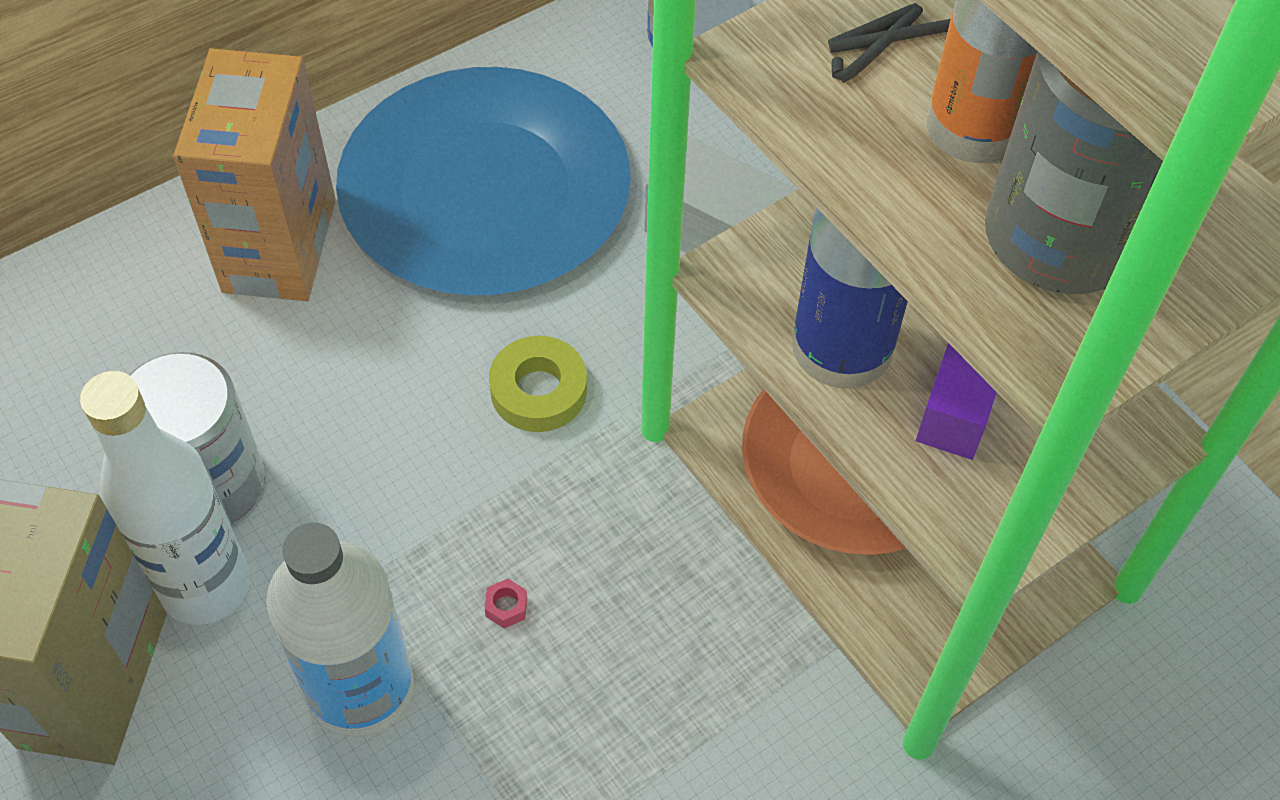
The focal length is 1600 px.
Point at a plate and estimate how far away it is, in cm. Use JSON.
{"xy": [483, 180], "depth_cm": 121.7}
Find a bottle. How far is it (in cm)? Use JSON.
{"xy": [165, 506], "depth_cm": 90.5}
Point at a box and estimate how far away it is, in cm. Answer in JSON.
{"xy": [70, 624], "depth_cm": 88.0}
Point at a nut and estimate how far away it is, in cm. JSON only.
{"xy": [501, 592], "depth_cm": 103.4}
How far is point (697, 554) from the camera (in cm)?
105.9
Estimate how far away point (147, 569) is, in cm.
96.6
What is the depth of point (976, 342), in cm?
70.4
